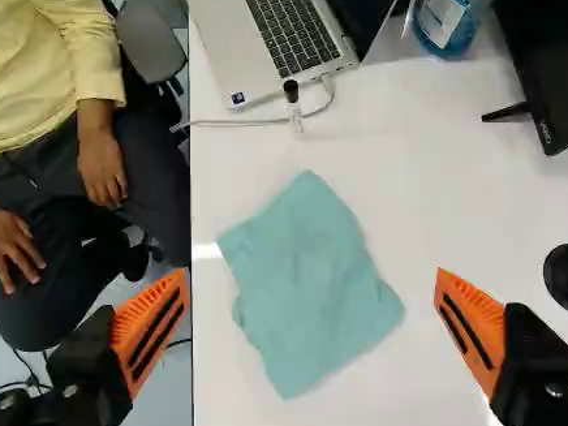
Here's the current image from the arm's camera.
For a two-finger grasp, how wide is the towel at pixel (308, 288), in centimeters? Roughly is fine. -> 19 centimeters
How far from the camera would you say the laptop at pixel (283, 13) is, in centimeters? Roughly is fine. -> 52 centimeters
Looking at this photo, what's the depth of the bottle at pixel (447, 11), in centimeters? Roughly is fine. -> 43 centimeters
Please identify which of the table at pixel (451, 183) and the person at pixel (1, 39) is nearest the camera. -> the table
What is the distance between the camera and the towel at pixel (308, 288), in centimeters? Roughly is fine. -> 40 centimeters
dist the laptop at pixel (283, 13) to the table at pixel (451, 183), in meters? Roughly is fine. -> 0.39 meters
